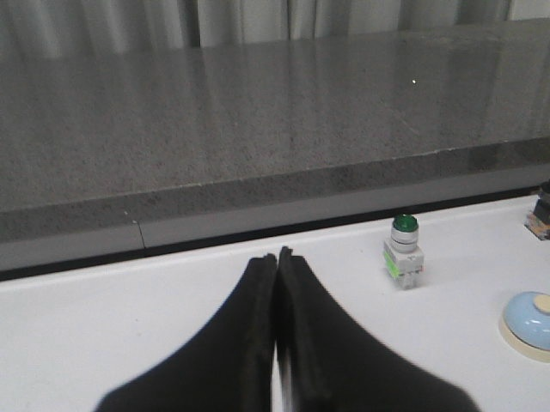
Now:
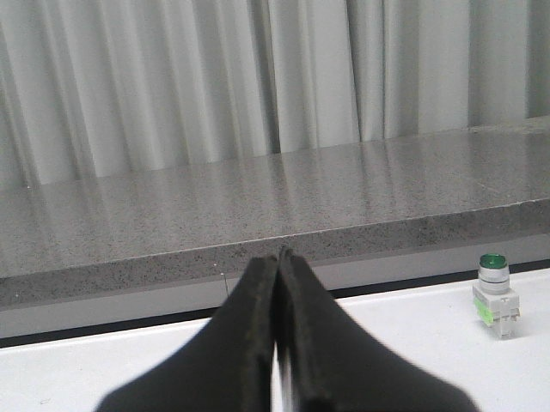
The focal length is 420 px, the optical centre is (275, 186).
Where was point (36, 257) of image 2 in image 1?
out of view
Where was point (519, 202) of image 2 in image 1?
[436, 151]
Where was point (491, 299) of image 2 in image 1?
[400, 259]
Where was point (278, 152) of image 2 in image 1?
[197, 46]
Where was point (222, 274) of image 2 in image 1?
[134, 222]
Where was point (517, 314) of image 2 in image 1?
[420, 269]
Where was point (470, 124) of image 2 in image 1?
[401, 26]
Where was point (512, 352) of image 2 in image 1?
[410, 303]
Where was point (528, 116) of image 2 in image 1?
[456, 20]
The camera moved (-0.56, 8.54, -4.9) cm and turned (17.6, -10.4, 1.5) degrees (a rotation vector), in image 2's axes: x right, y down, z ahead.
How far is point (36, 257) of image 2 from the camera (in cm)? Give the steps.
Match in image 1: out of view, so can't triangulate
Depth ≈ 56.7 cm
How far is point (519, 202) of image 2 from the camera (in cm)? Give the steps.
Match in image 1: (436, 151)
Lens distortion: small
Corrected for the turn = (436, 151) rotated by (-17.6, 10.4, -1.5) degrees = (537, 279)
Parallax in y = 279 - 202 = 77 px
Pixels from centre = 279 - 186 = 93 px
Depth = (focal length * move down - pixels from centre * move ahead) / parallax = (420 * 8.54 - 93 * (-4.9)) / 77 = (3586.8 - (-455.7)) / 77 = 4042.5 / 77 = 52.5 cm
